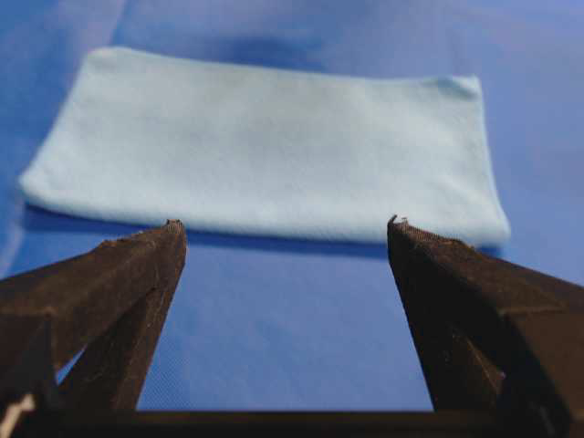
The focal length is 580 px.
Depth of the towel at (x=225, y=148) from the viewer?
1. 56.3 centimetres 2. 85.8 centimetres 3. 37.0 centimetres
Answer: 3
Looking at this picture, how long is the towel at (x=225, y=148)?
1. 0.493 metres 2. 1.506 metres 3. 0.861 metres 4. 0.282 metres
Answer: 4
